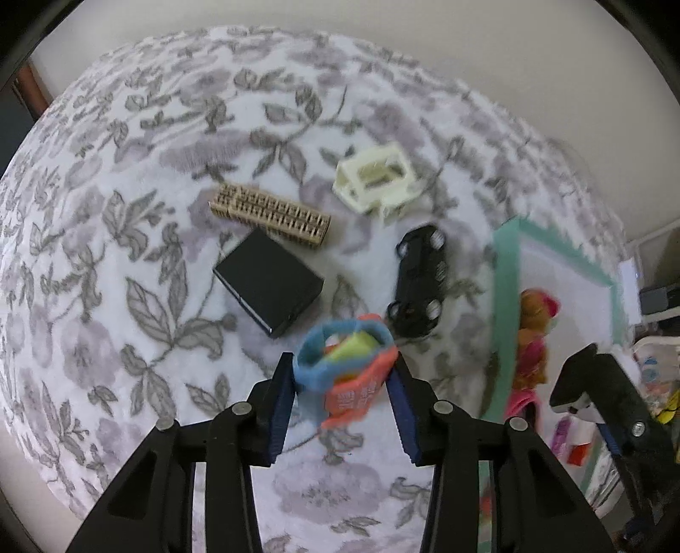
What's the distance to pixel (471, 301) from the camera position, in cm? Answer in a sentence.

It's 18.1 cm away.

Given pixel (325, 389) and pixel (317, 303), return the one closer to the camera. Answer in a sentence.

Pixel (325, 389) is the nearer one.

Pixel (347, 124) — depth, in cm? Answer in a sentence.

Its depth is about 19.6 cm.

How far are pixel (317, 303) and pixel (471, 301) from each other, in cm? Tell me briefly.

Looks like 11.6 cm.

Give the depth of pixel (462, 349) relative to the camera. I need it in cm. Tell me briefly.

17.4 cm.

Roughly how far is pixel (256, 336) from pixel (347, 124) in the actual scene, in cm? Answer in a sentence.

It comes to 18.9 cm.

